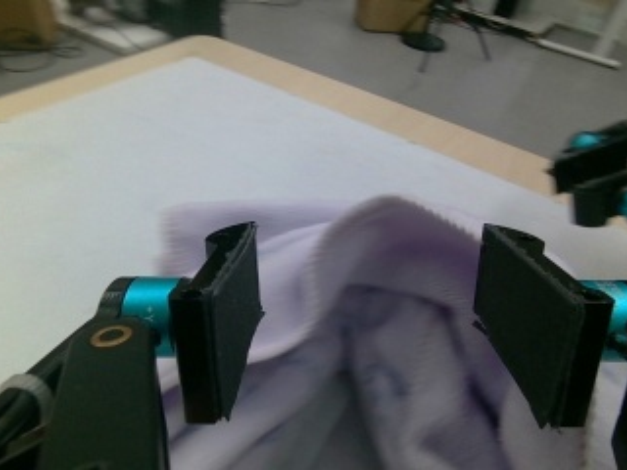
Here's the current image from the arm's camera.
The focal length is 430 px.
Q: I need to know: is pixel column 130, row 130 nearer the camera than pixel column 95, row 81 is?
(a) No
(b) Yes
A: (b)
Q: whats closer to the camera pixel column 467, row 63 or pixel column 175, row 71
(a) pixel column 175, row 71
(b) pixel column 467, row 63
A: (a)
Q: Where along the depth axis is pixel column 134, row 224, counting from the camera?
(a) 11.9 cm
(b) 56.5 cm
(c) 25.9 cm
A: (c)
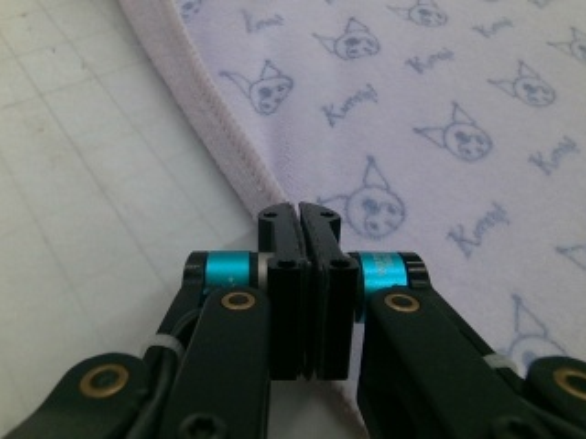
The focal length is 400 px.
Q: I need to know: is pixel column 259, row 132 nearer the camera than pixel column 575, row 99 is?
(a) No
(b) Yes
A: (b)
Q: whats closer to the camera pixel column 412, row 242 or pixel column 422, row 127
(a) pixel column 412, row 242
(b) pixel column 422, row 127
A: (a)
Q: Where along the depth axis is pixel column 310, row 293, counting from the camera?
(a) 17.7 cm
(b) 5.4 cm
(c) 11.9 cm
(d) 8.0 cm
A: (d)
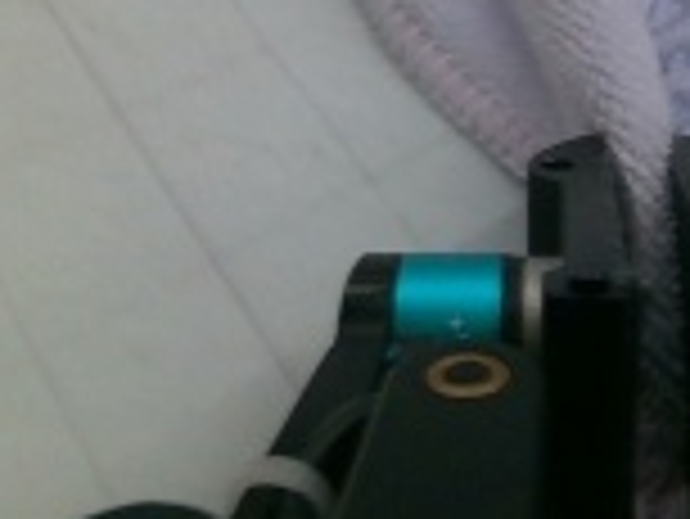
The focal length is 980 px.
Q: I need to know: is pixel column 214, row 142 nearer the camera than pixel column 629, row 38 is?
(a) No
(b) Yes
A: (a)
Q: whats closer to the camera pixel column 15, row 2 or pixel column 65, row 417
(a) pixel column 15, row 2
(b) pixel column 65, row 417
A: (b)
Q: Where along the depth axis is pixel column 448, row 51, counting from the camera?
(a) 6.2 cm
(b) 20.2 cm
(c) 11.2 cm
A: (c)
